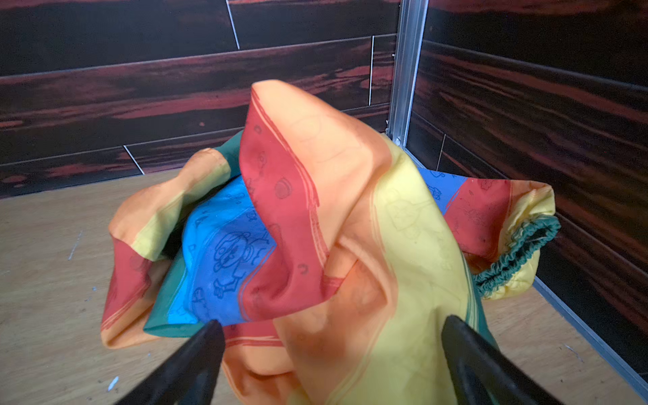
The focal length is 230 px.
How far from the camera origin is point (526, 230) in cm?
15.7

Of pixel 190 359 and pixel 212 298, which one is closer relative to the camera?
pixel 190 359

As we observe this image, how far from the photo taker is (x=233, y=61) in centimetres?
35.7

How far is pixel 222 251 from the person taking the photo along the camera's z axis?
0.496 feet

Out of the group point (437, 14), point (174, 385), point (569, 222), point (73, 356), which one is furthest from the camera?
point (437, 14)

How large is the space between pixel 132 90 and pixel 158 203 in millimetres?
289

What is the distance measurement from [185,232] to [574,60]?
35.7 cm

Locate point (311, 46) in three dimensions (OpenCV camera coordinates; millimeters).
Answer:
(-31, -238, 374)

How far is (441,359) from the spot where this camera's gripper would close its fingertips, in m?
0.045

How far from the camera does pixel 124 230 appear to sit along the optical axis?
0.547ft

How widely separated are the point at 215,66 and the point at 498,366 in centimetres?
44.0

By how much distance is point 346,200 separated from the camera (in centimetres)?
11.5

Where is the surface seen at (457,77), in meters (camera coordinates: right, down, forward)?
(0.181, -0.163, 0.320)

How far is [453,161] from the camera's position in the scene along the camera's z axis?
0.358m

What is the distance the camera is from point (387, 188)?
122 mm

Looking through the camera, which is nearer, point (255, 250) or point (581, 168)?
point (255, 250)

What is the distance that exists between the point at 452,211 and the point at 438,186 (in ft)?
0.104

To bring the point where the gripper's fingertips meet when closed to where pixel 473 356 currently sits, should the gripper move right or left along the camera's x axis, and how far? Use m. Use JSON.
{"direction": "right", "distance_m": 0.045}

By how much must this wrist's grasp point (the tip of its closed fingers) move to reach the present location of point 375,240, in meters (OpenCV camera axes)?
(0.023, -0.032, 0.015)

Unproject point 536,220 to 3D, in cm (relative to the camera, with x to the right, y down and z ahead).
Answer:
(14.1, 1.3, 15.4)

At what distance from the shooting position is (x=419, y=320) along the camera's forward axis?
90mm

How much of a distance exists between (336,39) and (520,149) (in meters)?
0.309

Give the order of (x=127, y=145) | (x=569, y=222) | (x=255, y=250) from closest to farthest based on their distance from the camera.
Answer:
1. (x=255, y=250)
2. (x=569, y=222)
3. (x=127, y=145)

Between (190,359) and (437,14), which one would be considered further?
(437,14)

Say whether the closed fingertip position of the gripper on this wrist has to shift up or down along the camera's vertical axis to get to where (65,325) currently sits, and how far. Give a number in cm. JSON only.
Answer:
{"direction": "down", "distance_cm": 5.5}

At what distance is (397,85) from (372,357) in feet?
1.482
